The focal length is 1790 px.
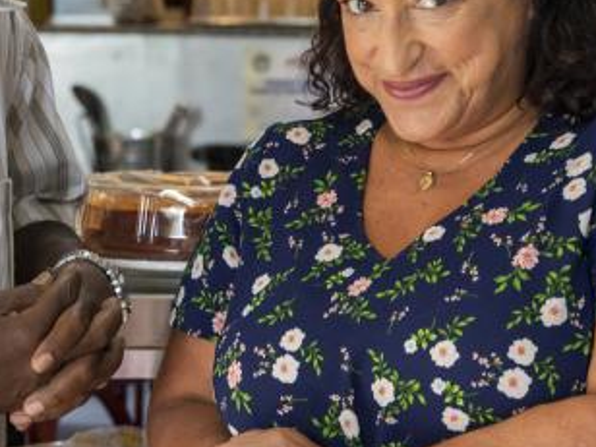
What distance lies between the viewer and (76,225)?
86.6 inches

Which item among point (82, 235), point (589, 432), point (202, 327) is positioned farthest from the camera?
point (82, 235)

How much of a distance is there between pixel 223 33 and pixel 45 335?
3834 mm

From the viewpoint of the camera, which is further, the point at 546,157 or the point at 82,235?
the point at 82,235

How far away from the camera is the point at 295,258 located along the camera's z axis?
1763 mm

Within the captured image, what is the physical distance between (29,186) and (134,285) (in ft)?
0.56

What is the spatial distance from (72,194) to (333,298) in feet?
1.80

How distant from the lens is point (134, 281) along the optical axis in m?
2.12

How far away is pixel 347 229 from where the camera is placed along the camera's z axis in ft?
5.77

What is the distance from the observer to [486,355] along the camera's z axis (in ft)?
5.30

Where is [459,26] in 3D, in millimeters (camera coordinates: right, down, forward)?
(150, -184, 1673)

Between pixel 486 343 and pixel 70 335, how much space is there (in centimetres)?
39

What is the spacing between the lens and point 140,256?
7.06 ft

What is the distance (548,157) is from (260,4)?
390cm

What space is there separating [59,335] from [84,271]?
0.15 metres

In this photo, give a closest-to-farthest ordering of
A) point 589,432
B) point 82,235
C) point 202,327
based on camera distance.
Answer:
point 589,432 → point 202,327 → point 82,235

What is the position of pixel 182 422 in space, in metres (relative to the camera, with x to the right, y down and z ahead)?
(-0.12, 0.20, 1.80)

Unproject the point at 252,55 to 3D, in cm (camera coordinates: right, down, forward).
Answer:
(-14, -51, 546)

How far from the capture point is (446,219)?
170cm

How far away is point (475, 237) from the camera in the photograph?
1.67 metres

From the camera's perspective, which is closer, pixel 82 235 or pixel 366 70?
pixel 366 70

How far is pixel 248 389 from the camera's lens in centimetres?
172

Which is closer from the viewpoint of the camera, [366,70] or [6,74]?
[366,70]
